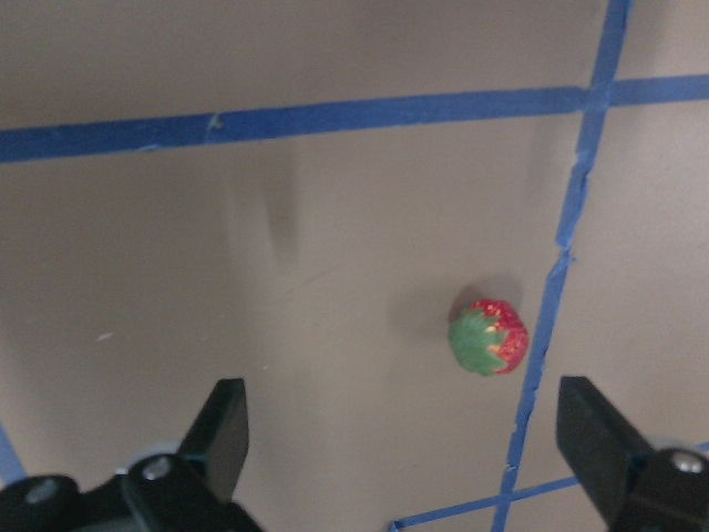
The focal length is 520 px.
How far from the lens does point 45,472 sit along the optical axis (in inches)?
8.45

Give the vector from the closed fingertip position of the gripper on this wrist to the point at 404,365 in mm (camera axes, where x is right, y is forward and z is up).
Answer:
(8, 75, -7)

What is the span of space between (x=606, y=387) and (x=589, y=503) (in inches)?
4.31

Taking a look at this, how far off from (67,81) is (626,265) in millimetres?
231

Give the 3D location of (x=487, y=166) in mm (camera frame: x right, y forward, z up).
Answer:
(47, 194, 37)

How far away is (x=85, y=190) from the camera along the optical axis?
16.2 cm

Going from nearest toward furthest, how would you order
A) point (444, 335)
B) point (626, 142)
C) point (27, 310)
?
point (27, 310) < point (626, 142) < point (444, 335)

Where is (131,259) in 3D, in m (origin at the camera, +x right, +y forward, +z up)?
(-0.079, 0.178, 0.002)

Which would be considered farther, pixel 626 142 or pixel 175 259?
pixel 626 142

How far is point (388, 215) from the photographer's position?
194 mm

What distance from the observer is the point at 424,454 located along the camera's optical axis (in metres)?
0.271

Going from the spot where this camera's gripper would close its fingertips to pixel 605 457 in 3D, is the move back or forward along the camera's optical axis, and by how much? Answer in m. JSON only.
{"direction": "back", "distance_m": 0.044}

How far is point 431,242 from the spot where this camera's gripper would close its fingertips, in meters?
0.067

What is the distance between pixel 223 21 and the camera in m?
0.149

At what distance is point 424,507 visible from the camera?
0.295 m

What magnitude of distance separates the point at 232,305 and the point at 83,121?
80mm

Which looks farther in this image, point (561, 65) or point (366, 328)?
point (366, 328)

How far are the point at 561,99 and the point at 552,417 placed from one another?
0.175 m

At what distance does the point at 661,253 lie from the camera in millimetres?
240

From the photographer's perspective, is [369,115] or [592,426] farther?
[369,115]

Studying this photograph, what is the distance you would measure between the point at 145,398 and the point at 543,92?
192 millimetres

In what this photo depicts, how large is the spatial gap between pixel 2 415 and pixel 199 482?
14.8cm

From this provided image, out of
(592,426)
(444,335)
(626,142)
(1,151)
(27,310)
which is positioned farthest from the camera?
(444,335)

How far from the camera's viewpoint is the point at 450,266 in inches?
8.38

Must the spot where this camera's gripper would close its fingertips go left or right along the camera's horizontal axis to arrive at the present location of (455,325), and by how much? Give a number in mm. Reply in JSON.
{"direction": "right", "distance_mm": 27}

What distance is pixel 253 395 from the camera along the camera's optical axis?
0.726 feet

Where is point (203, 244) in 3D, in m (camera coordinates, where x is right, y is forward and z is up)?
(-0.056, 0.181, 0.007)
